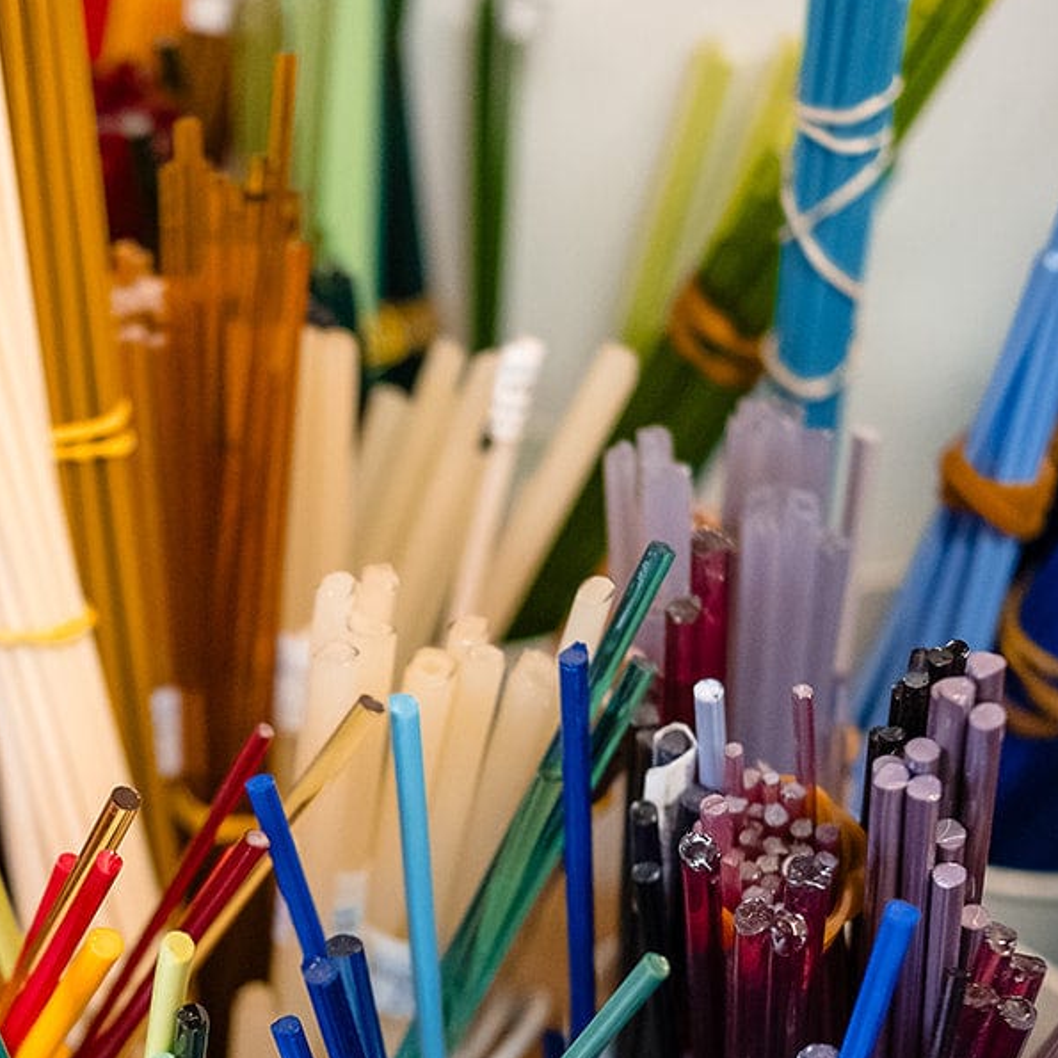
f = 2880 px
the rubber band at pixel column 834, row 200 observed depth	55.8 centimeters
